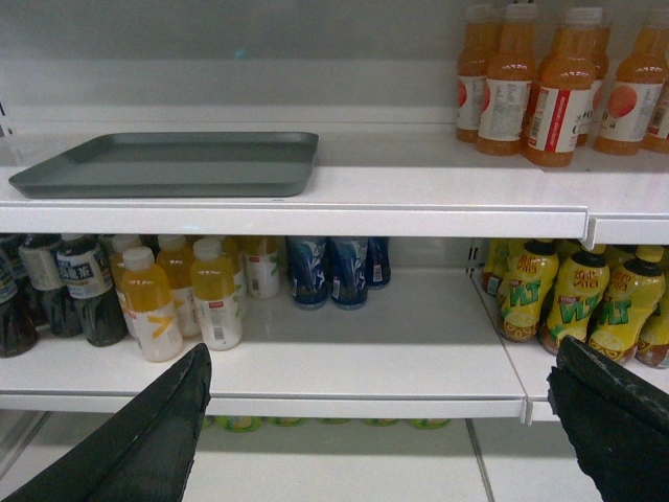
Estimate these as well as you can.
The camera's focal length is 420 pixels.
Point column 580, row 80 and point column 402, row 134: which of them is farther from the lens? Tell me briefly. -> Point column 402, row 134, by depth.
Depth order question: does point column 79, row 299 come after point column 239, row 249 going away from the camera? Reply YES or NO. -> NO
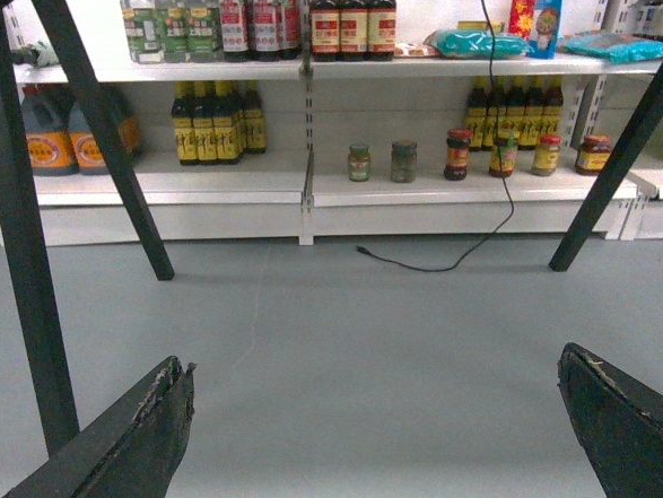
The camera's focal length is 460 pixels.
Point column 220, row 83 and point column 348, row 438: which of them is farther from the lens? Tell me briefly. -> Point column 220, row 83, by depth.
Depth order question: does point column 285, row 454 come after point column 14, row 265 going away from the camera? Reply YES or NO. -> YES
